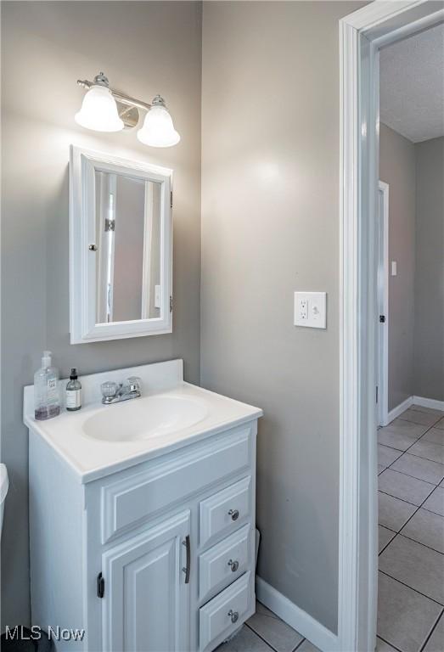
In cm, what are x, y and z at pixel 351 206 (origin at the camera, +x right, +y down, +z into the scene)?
(40, -37, 113)

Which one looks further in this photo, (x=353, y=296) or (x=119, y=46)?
(x=119, y=46)

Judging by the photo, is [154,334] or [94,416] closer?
[94,416]

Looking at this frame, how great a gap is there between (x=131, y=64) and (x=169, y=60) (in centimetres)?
21

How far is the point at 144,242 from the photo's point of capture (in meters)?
1.45

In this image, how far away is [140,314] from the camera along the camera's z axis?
1458 mm

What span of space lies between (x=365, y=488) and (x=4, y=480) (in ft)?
3.64

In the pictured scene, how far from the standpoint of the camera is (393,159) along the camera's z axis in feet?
10.5

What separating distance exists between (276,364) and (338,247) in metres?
0.49

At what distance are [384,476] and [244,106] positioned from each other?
2.35m

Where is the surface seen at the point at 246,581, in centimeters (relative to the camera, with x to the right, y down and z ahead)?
(9, 91, 130)

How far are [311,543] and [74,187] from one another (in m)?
1.50

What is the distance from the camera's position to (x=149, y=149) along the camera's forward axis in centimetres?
149

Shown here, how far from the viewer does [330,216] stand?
1203 mm

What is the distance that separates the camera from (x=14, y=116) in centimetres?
115

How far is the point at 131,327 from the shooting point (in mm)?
1420

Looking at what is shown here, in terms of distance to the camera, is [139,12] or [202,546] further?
[139,12]

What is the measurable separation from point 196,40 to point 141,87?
1.45 feet

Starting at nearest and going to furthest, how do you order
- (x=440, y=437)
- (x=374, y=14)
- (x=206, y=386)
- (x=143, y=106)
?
1. (x=374, y=14)
2. (x=143, y=106)
3. (x=206, y=386)
4. (x=440, y=437)

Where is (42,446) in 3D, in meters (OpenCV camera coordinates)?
(-0.55, 0.37, 1.11)

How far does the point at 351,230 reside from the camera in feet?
3.71

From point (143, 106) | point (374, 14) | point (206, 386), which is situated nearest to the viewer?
point (374, 14)

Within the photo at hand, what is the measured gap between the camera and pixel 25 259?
3.92ft
